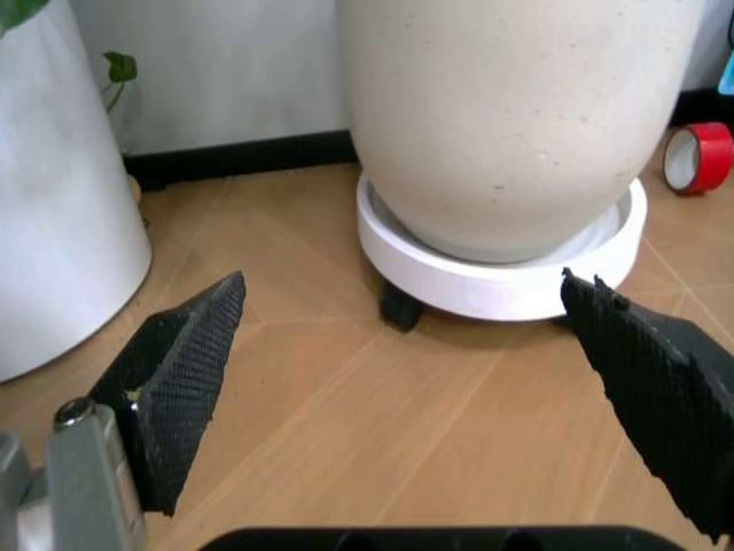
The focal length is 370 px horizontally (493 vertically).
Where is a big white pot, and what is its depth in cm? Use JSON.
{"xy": [504, 115], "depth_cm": 32.7}
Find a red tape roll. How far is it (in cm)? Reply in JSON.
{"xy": [694, 155], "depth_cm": 62.9}
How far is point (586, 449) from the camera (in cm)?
37.6
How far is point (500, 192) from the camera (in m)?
0.365
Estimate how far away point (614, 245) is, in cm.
41.9
